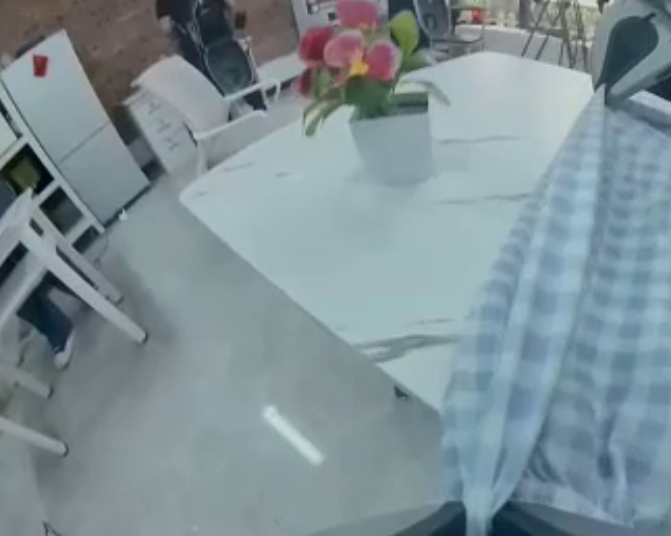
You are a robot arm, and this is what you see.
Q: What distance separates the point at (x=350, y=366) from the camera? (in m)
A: About 1.04 m
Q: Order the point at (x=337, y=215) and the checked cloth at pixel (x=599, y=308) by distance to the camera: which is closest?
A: The checked cloth at pixel (x=599, y=308)
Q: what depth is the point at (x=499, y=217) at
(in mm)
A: About 235 mm
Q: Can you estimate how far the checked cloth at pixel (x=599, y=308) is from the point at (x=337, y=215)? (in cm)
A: About 23 cm
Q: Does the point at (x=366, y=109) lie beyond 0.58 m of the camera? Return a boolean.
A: False
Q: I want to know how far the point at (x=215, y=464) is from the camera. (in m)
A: About 0.98 m
